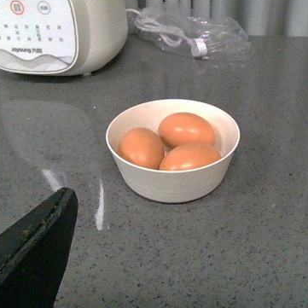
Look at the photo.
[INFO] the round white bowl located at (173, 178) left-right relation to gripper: left
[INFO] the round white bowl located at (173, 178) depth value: 26 cm
